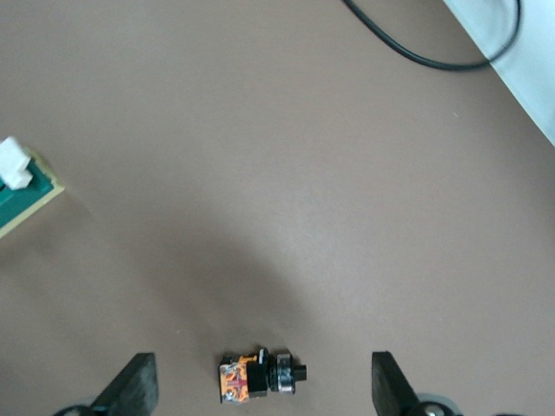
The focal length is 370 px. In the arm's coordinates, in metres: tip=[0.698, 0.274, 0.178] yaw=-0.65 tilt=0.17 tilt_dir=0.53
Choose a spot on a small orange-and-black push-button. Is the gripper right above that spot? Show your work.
Small orange-and-black push-button: pixel (257, 376)
Spot straight below the gripper: (262, 303)
Gap right in the picture ≈ -0.005 m
Gap up in the picture ≈ -0.059 m
Picture right, in the arm's axes = (cos(yaw), sin(yaw)) = (cos(-0.65), sin(-0.65)) = (0.796, -0.605)
Picture up, in the arm's axes = (-sin(yaw), cos(yaw)) = (0.605, 0.796)
Move = gap right * picture right + gap up * picture up = -0.005 * (0.796, -0.605) + (-0.059) * (0.605, 0.796) = (-0.040, -0.044) m
Goal = tip + move = (0.698, 0.274) + (-0.040, -0.044) = (0.658, 0.230) m
Length of the move = sqrt((-0.040)^2 + (-0.044)^2) = 0.059 m
Lined up (within 0.02 m)? 0.059 >= 0.02, so no
